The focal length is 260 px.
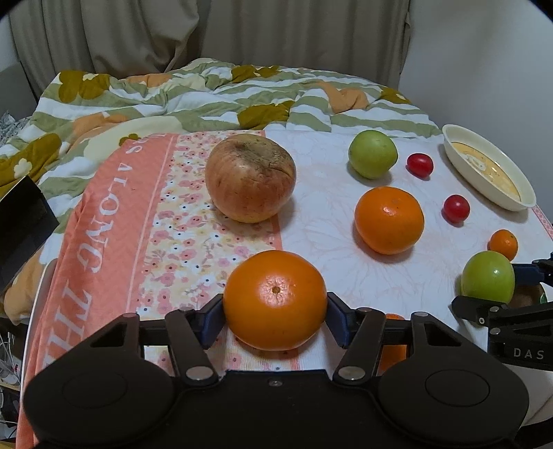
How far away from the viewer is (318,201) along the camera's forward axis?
237mm

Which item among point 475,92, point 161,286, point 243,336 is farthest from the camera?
point 475,92

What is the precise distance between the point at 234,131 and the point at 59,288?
0.860ft

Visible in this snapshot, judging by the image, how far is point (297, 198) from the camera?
0.237 m

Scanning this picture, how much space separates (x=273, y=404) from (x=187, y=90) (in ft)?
3.107

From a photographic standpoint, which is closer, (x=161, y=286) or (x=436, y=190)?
(x=161, y=286)

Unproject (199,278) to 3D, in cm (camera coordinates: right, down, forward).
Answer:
(-5.6, 2.7, 18.1)

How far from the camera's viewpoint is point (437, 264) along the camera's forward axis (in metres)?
0.203

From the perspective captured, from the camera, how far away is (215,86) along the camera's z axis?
857 millimetres

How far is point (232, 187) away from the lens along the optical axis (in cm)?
17.1

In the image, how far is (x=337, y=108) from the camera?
778mm

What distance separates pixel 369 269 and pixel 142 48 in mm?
1370

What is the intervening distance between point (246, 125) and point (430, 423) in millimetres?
725

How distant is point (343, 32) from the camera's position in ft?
3.341

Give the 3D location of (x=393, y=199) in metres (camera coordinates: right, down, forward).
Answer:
(0.090, -0.033, 0.185)

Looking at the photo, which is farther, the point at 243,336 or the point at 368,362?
the point at 243,336

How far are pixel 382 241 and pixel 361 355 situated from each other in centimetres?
12.9

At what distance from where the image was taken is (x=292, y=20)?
0.953m

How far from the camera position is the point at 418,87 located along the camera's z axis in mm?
1015

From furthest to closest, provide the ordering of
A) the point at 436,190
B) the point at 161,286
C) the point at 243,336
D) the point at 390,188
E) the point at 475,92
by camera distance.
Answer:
the point at 475,92 > the point at 436,190 > the point at 390,188 > the point at 161,286 > the point at 243,336

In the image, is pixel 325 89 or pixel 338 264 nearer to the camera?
pixel 338 264

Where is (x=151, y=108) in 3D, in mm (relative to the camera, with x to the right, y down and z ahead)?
(-413, -436, 698)

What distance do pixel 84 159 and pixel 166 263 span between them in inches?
22.79
